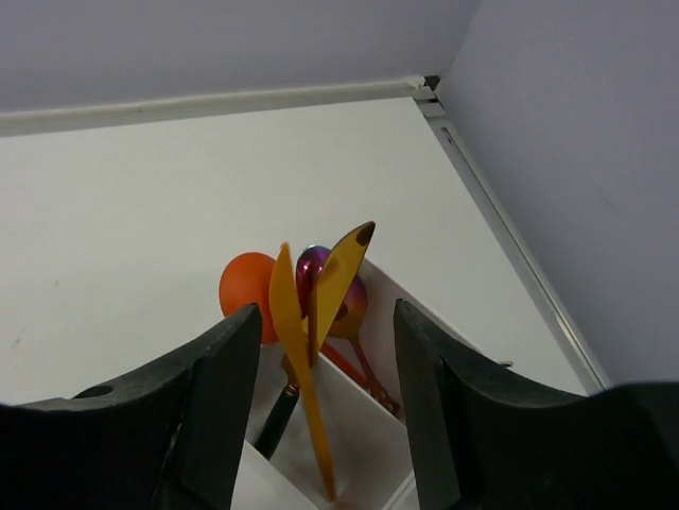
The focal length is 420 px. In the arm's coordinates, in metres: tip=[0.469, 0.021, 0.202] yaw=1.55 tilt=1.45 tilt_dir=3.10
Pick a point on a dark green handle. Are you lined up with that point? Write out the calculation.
Dark green handle: pixel (267, 441)
Spot straight below the gripper: (305, 366)
Offset right in the image ≈ -0.013 m
Offset up in the image ≈ -0.024 m
Image right, in the arm's axes = (cos(yaw), sin(yaw)) = (cos(1.55), sin(1.55)) = (0.021, 1.000)
Image up, in the arm's axes = (-sin(yaw), cos(yaw)) = (-1.000, 0.021)
Move = offset right * image right + offset up * image up = -0.013 * (0.021, 1.000) + (-0.024) * (-1.000, 0.021) = (0.024, -0.014) m
New position = tip + move = (0.469, 0.021) + (0.024, -0.014) = (0.493, 0.007) m
Length of the move = sqrt(0.024^2 + (-0.014)^2) = 0.028 m
Lined up (within 0.02 m)? 0.028 >= 0.02, so no
